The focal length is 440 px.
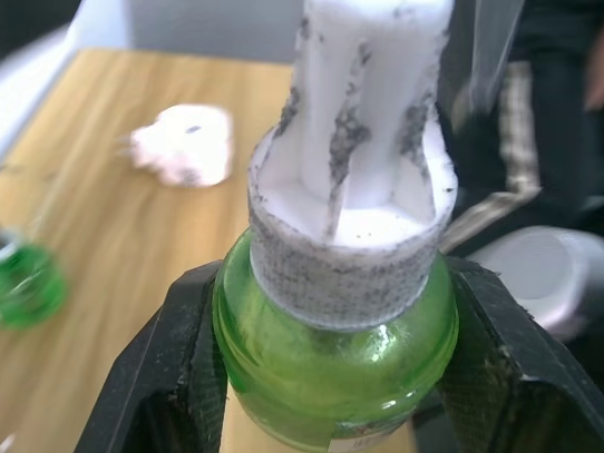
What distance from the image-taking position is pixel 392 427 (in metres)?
0.069

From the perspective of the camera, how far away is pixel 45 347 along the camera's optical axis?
240 millimetres

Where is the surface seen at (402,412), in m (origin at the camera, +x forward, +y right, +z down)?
(0.066, 0.015, 0.028)

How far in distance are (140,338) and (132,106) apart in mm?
397

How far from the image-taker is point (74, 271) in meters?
0.277

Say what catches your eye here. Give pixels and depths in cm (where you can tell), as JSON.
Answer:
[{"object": "green glass liquid bottle", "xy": [334, 365]}, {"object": "white heater", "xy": [181, 144], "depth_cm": 32.8}]

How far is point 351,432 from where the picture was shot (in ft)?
0.214

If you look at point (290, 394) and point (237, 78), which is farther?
point (237, 78)

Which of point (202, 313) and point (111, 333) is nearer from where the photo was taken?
point (202, 313)

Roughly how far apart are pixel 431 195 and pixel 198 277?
4.2 cm

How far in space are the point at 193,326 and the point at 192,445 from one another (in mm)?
17

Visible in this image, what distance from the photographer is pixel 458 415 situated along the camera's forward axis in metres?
0.071

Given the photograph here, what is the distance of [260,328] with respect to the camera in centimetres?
6.5

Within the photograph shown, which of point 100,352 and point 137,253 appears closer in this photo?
point 100,352

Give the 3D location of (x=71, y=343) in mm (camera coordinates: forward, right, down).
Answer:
(244, -131, 67)

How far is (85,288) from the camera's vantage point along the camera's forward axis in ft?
0.883

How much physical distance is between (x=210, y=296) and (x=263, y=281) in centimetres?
1.5

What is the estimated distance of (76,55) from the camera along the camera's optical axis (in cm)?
47.0
